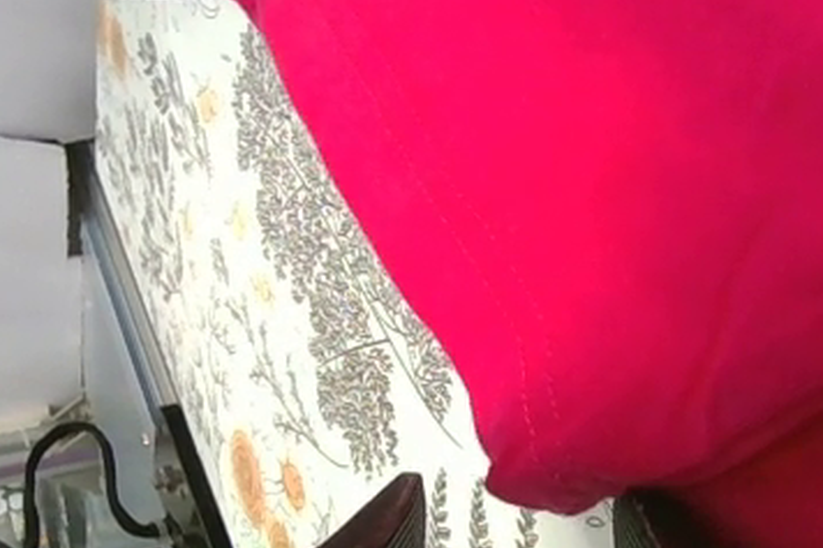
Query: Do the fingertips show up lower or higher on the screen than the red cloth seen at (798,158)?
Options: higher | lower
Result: lower
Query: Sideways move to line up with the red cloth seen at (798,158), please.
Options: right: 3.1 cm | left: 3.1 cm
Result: right: 3.1 cm
